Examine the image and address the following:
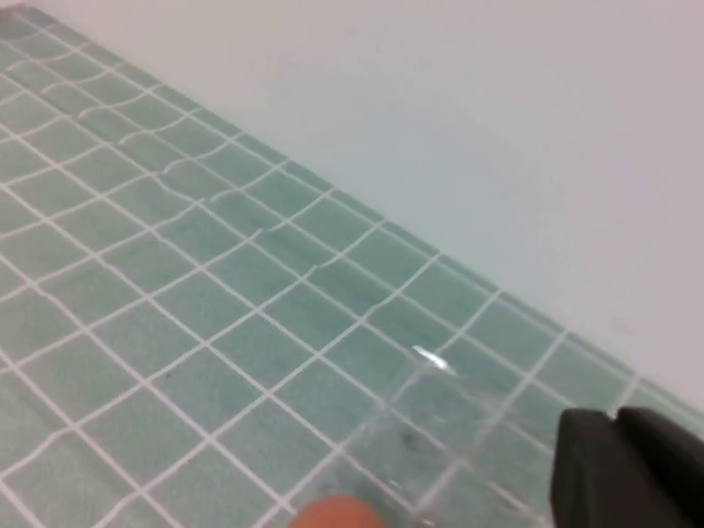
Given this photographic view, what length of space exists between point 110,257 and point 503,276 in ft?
0.784

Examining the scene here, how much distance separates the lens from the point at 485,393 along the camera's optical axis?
0.363 m

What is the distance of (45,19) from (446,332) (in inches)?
18.28

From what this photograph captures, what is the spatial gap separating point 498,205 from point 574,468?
0.311 meters

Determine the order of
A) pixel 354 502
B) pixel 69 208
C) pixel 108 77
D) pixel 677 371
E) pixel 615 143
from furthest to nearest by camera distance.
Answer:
pixel 108 77
pixel 69 208
pixel 677 371
pixel 615 143
pixel 354 502

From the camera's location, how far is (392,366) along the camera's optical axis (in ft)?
1.200

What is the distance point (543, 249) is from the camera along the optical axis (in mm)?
394

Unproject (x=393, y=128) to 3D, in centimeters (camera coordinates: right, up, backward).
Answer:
(2.7, 9.5, -42.3)

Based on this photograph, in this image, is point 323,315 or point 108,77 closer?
point 323,315

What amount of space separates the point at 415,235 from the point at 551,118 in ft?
0.431

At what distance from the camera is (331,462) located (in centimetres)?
31.7

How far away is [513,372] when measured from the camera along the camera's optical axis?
0.377 meters

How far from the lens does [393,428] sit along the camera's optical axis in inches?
13.27

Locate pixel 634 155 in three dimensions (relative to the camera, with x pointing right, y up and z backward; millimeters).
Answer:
(140, 61, -332)

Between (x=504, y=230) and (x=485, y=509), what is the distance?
6.62 inches

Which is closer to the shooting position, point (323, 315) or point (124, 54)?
point (323, 315)

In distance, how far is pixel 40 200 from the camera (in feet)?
1.370

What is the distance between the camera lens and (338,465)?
1.039 ft

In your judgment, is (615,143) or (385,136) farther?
(385,136)

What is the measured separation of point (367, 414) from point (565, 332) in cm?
14.3

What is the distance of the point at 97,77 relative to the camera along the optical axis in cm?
53.3

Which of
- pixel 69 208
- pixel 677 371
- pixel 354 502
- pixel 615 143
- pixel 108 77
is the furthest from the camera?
pixel 108 77

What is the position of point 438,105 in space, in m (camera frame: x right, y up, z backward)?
(0.052, 0.101, -0.391)
